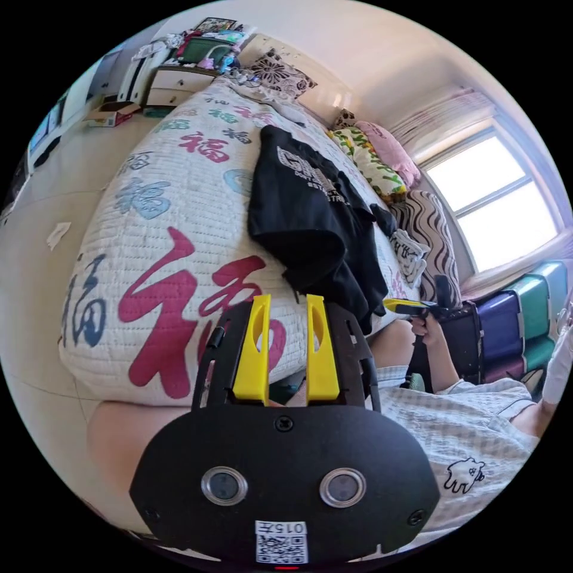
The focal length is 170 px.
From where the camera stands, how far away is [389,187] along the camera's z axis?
39.77 inches

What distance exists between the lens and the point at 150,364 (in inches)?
4.04

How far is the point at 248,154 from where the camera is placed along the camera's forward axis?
0.291 m

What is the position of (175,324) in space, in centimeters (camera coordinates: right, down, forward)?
(-9.8, 2.9, 12.4)

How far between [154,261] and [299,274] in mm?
173

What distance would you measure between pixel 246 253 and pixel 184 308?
0.106m

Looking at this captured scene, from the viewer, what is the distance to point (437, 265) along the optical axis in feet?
2.619

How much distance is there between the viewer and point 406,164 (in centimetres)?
98.5

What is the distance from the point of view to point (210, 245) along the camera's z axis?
0.175m

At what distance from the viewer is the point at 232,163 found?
25.5 centimetres

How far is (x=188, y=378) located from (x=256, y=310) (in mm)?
96

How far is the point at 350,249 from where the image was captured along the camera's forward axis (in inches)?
14.90

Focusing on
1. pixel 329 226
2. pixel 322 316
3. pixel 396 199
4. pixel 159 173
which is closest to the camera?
pixel 322 316

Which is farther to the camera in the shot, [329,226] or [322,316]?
[329,226]

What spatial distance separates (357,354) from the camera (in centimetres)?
7.6

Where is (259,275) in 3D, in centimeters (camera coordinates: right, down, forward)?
(-3.7, -2.1, 20.9)

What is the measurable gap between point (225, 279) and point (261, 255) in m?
0.070

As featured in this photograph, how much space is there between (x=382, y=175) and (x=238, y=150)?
1.282 meters

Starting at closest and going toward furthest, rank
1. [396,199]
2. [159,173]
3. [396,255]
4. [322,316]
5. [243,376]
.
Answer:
[243,376] < [322,316] < [159,173] < [396,255] < [396,199]

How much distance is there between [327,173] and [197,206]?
49.8 centimetres

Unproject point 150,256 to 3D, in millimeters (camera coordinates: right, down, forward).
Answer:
(-133, -34, 126)

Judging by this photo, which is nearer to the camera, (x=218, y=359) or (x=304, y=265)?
(x=218, y=359)

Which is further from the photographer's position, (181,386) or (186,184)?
(186,184)
